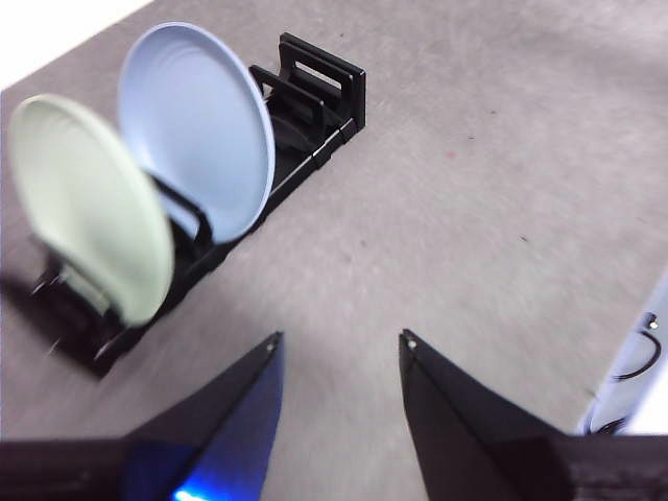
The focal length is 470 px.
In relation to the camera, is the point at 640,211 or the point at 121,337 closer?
the point at 121,337

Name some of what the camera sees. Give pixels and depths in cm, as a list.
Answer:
- rack [313,100]: 49.5 cm
- green plate [89,204]: 41.8 cm

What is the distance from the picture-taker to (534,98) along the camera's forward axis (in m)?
0.587

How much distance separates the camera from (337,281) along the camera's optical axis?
18.40 inches

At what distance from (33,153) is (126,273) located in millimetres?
128

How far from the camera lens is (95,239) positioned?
43.5 cm

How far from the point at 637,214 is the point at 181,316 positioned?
18.70 inches

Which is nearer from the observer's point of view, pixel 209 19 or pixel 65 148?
pixel 65 148

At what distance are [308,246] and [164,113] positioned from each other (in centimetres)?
18.7

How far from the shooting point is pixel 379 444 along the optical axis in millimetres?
387

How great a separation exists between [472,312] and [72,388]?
0.368 meters

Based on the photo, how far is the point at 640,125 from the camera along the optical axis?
21.99 inches

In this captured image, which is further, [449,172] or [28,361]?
[449,172]

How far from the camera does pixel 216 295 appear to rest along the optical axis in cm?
46.7

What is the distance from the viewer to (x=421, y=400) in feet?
0.351

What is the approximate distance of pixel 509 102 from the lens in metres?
0.585

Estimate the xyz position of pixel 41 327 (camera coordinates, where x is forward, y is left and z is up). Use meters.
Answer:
(0.399, 0.252, -0.064)

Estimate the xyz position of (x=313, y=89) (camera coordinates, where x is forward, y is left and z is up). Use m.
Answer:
(0.548, 0.033, 0.187)
